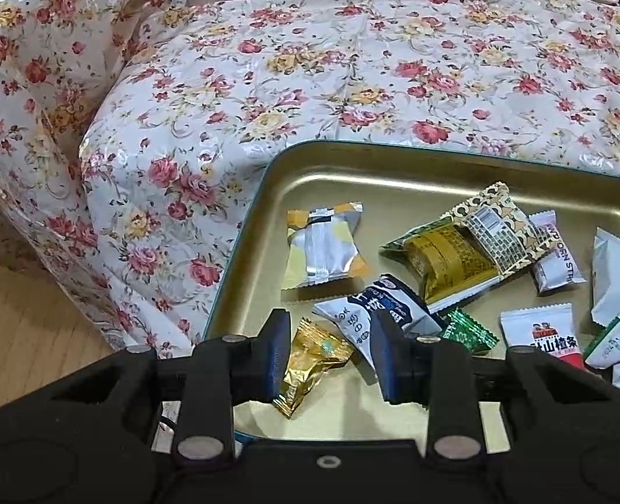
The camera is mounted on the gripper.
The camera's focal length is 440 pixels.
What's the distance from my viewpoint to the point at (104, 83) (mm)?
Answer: Roughly 418 millimetres from the viewpoint.
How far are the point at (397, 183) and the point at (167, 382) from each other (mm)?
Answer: Close to 255 millimetres.
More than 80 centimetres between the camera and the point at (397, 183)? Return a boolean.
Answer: False
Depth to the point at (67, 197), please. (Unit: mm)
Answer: Somewhere near 382 millimetres.
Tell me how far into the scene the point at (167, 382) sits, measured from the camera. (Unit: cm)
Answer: I'd estimate 9.4 centimetres.
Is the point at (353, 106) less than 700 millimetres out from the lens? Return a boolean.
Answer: True
